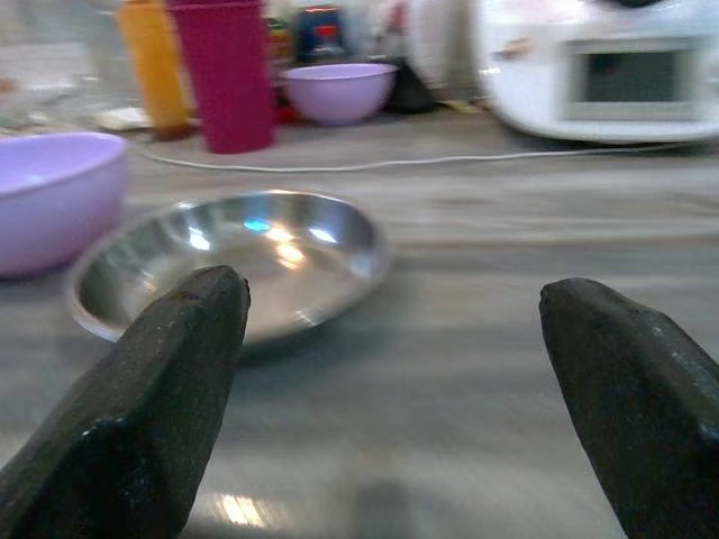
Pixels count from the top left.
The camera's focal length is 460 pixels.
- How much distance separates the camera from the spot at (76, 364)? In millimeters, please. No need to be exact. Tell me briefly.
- Looks like 207 mm.
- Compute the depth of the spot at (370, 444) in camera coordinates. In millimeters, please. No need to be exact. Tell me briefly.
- About 160 mm from the camera.
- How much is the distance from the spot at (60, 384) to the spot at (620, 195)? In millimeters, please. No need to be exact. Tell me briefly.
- About 367 mm, straight-line.
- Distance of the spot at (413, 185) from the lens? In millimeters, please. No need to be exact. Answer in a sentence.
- It's about 383 mm away.
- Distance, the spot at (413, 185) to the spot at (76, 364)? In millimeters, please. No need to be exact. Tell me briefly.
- Roughly 271 mm in a straight line.
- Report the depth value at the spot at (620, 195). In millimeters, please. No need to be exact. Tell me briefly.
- Somewhere near 338 mm.
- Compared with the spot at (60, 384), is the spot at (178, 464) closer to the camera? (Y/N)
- Y
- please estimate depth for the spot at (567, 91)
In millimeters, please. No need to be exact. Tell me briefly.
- 442 mm from the camera.
